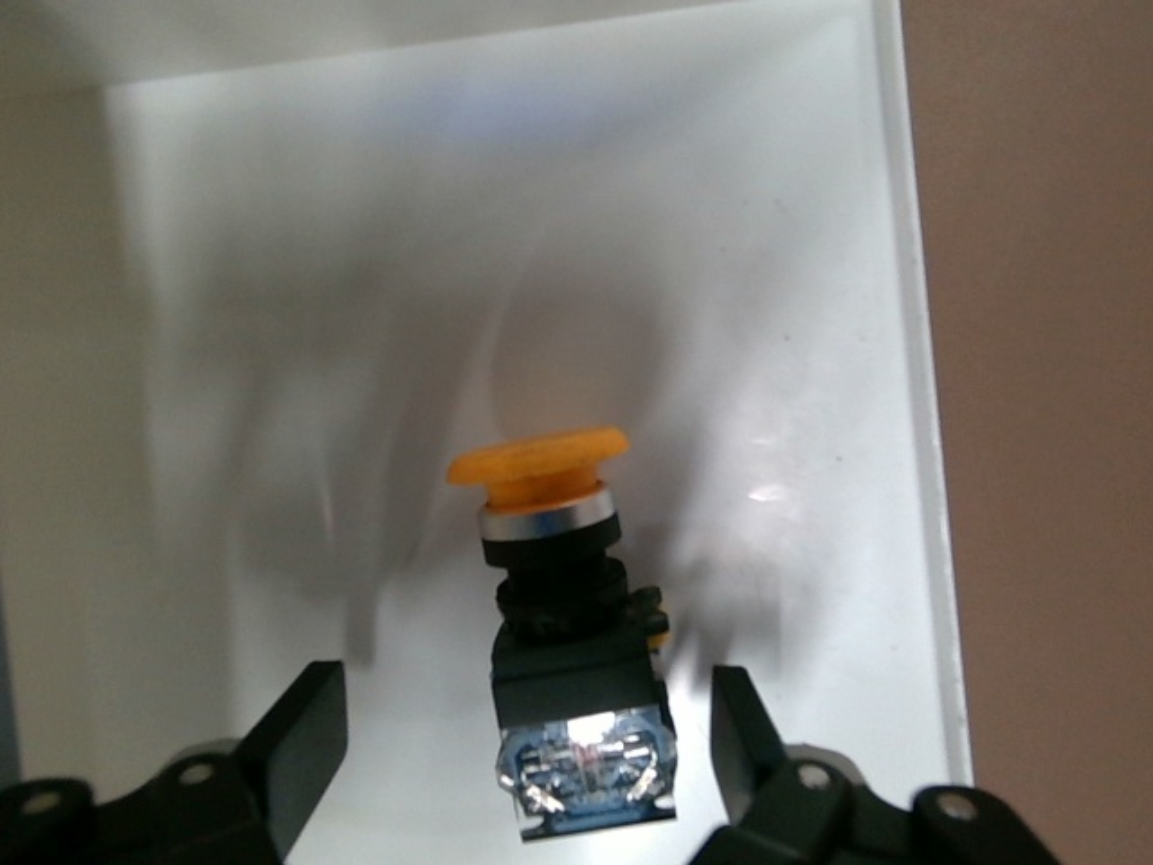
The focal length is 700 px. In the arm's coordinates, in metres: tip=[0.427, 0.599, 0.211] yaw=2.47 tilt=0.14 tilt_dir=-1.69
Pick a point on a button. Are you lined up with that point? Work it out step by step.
Button: at (561, 631)
Where the gripper would land: (534, 689)
Error right in the picture ~ 0.009 m
Error up in the picture ~ 0.020 m
Picture right, in the arm's axes = (cos(yaw), sin(yaw)) = (cos(2.47), sin(2.47)) = (-0.783, 0.622)
Picture up, in the arm's axes = (-sin(yaw), cos(yaw)) = (-0.622, -0.783)
Move = error right * picture right + error up * picture up = 0.009 * (-0.783, 0.622) + 0.020 * (-0.622, -0.783) = (-0.019, -0.010) m
Target = tip + move = (0.427, 0.599) + (-0.019, -0.010) = (0.408, 0.589) m
Length of the move = sqrt((-0.019)**2 + (-0.010)**2) = 0.021 m
Lined up (within 0.02 m)? 0.021 >= 0.02, so no
